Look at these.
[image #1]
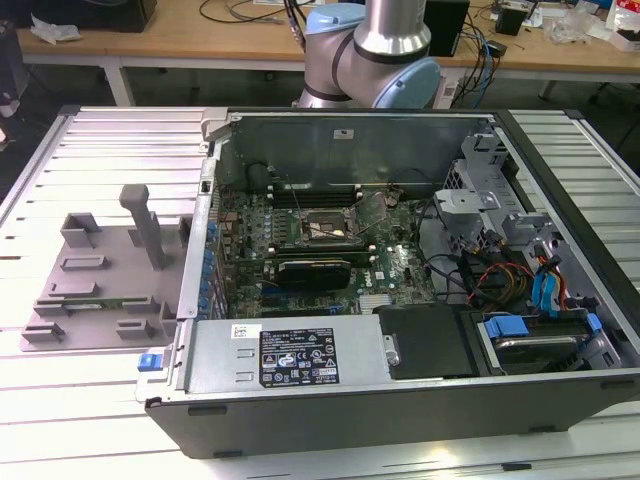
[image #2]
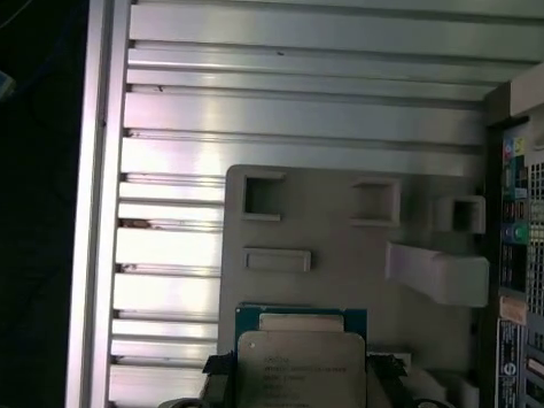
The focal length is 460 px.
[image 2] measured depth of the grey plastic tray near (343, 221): 39cm
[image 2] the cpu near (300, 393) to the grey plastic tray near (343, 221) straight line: 26cm
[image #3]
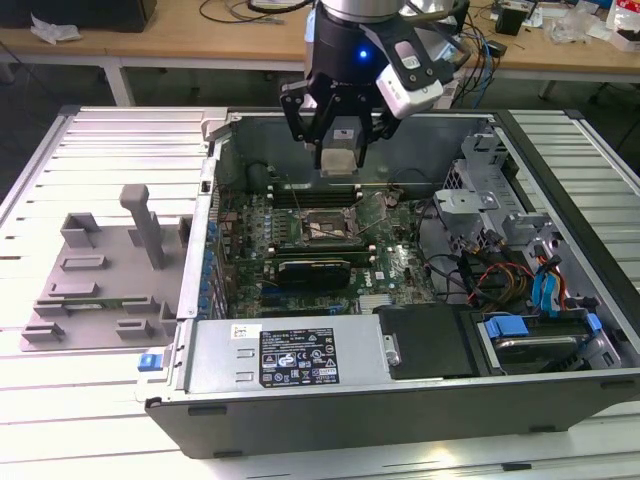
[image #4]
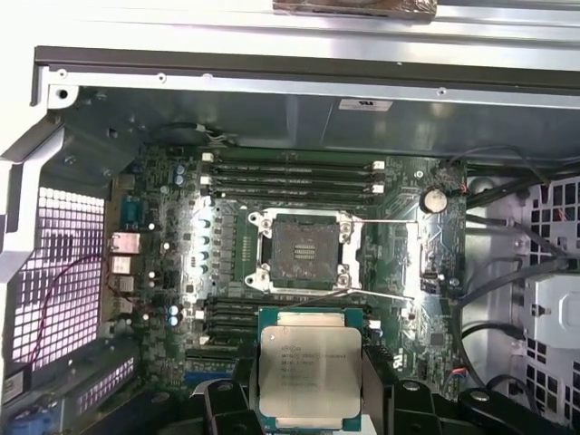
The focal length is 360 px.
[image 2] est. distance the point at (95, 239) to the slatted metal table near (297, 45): 25cm
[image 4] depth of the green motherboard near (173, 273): 32cm
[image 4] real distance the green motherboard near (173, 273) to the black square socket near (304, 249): 12cm
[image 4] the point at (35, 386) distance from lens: 21cm
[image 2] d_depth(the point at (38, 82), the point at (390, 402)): 110cm
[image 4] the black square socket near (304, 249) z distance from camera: 32cm
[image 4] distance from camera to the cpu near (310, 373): 15cm
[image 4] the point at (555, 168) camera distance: 32cm
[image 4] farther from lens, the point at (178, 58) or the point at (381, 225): the point at (381, 225)
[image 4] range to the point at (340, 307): 32cm
